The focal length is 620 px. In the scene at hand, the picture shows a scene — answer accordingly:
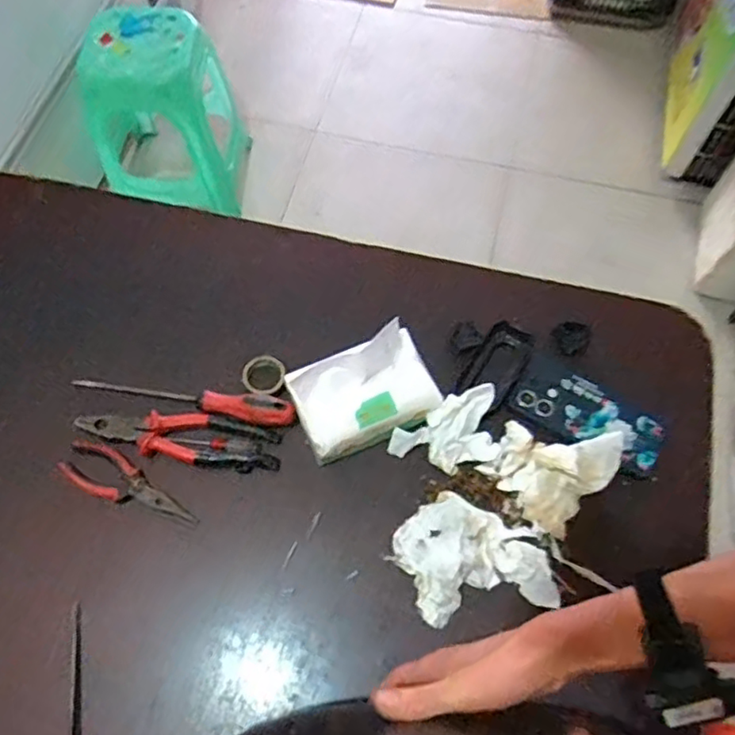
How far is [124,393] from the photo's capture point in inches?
26.41

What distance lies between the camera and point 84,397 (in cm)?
66.7

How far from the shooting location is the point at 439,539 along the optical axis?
1.964ft

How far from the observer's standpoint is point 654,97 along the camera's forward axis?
2.094 metres

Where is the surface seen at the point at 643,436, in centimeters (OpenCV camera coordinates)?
(29.1, 7.4, 64.7)

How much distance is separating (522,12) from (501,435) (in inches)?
76.02

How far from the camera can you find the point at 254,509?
62.4cm

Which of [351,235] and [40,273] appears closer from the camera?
[40,273]

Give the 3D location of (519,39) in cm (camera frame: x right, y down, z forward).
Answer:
(50.2, -107.8, 208.2)

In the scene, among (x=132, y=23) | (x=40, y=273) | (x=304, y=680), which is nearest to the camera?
(x=304, y=680)

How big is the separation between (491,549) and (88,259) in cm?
60.0

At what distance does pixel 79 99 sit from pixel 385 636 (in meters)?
1.427

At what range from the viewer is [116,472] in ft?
2.078

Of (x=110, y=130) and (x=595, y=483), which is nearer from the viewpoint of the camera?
(x=595, y=483)

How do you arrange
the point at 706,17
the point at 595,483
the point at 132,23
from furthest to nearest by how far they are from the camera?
the point at 706,17 → the point at 132,23 → the point at 595,483

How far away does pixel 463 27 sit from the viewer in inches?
82.54

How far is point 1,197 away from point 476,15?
1.815 metres

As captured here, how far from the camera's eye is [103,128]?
59.54 inches

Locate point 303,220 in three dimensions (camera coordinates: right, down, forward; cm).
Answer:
(-20.7, -47.1, 200.6)

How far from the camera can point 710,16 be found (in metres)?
1.624

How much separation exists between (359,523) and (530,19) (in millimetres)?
2033

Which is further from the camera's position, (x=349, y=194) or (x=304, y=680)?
(x=349, y=194)

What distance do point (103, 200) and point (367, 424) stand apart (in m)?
0.479
